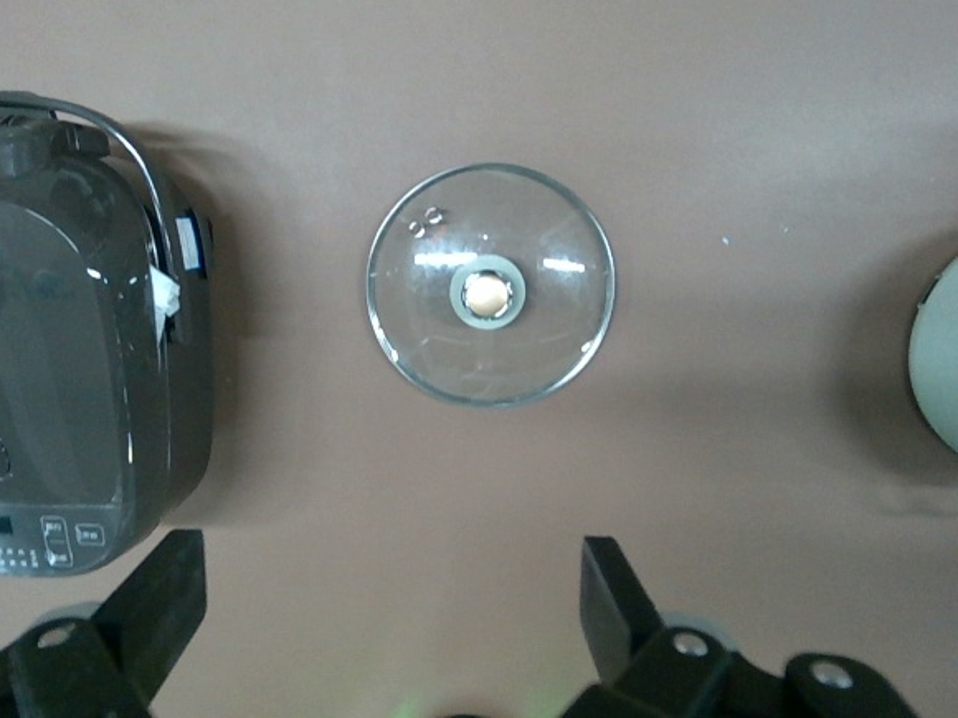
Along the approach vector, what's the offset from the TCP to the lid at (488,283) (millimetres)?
415 millimetres
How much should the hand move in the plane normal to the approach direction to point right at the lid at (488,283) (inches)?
2.3 inches to the right, 2.6 inches up
